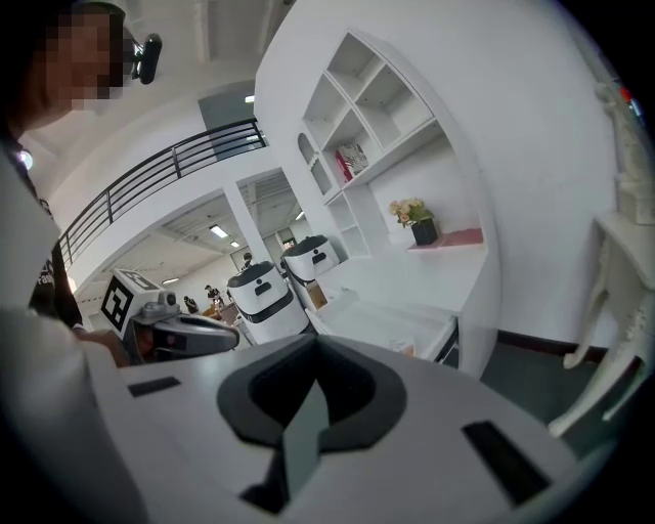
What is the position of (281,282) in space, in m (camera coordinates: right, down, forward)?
(-0.427, 0.219, 1.581)

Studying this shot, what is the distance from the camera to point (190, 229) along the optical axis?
2825 mm

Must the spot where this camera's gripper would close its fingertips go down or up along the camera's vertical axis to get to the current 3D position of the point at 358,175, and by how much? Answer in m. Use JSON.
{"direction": "up", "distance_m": 0.552}

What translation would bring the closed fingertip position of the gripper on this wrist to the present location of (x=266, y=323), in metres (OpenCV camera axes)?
(-0.535, 0.546, 1.284)

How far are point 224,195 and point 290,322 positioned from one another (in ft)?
8.253

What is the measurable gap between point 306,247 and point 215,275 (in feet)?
17.439

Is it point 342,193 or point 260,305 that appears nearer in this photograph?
point 342,193

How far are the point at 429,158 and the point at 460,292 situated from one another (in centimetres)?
70.5

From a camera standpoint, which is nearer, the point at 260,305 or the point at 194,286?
the point at 260,305

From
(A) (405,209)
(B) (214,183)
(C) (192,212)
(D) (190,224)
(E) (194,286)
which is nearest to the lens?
(A) (405,209)

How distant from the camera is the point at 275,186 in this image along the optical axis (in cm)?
305.8

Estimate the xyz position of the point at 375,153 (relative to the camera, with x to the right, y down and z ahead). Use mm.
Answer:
(348, -726, 874)

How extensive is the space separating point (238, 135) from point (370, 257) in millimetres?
3148

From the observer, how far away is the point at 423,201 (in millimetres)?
777

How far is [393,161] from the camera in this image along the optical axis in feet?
2.451

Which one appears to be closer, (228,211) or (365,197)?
(365,197)

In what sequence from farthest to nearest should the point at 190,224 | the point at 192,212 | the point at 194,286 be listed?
1. the point at 194,286
2. the point at 190,224
3. the point at 192,212

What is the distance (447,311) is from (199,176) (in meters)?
2.956

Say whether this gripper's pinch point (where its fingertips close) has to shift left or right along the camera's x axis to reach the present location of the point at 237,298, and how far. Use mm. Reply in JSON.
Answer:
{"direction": "left", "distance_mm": 814}

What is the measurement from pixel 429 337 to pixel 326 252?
1348 millimetres

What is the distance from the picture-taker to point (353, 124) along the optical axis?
2.417ft

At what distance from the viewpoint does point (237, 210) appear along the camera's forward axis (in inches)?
79.72

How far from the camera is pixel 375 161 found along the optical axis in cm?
66.7

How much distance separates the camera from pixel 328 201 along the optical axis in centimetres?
118.2

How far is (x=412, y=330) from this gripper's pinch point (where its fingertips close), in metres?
0.518

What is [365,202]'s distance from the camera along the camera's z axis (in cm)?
105.5

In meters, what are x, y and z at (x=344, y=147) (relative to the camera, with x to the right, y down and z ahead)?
(0.145, -0.763, 0.888)
